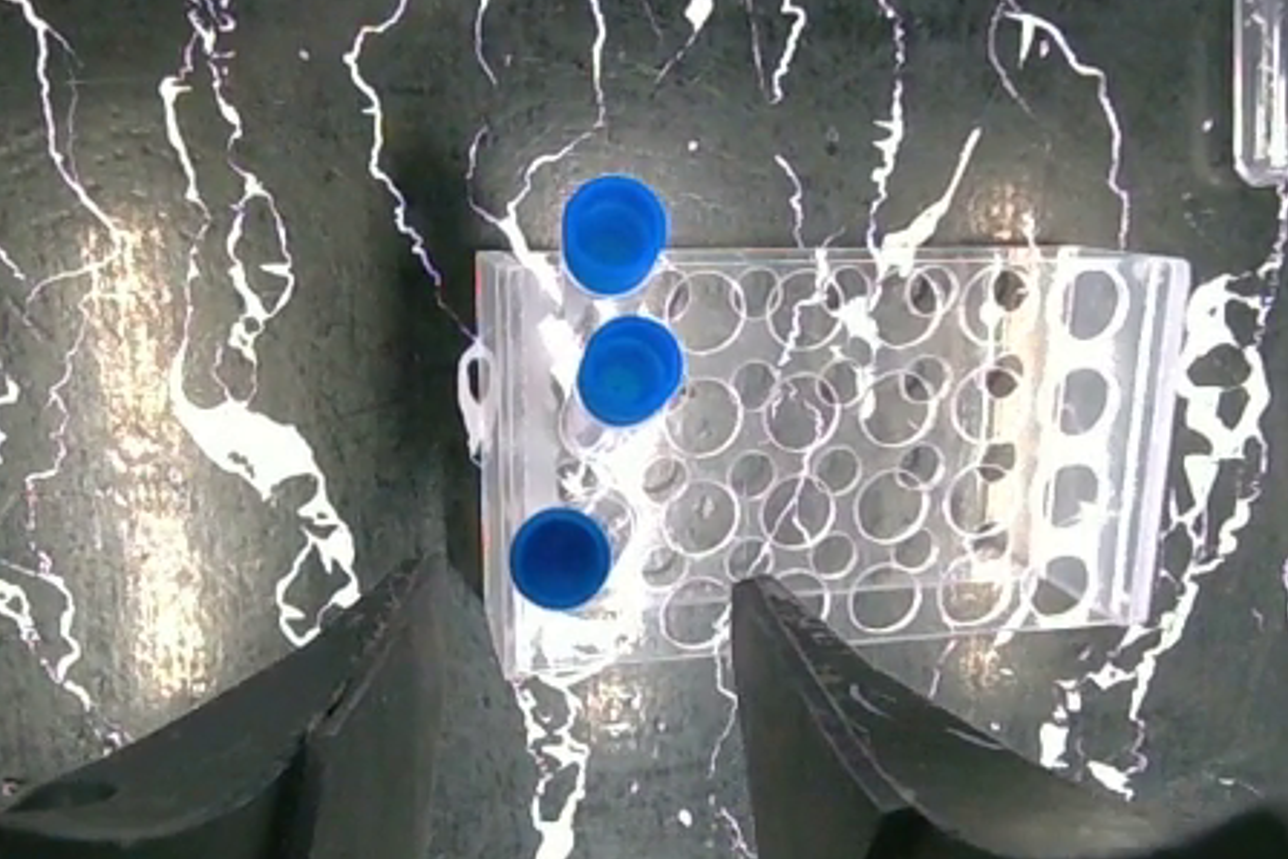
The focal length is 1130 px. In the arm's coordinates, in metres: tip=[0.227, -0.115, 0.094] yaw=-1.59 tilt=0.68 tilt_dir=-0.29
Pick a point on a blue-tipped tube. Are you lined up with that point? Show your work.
Blue-tipped tube: at (560, 546)
Where the gripper would land if lowered vertically: (597, 589)
Error right in the image: about -0.005 m
Error up in the image: about 0.006 m
Image right, in the arm's axes = (cos(yaw), sin(yaw)) = (cos(-1.59), sin(-1.59)) = (-0.019, -1.000)
Image up, in the arm's axes = (-sin(yaw), cos(yaw)) = (1.000, -0.019)
Move = error right * image right + error up * image up = -0.005 * (-0.019, -1.000) + 0.006 * (1.000, -0.019) = (0.006, 0.005) m
Goal = tip + move = (0.227, -0.115) + (0.006, 0.005) = (0.233, -0.110) m
Length of the move = sqrt(0.006^2 + 0.005^2) = 0.008 m
Lined up (within 0.02 m)? 0.008 < 0.02, so yes
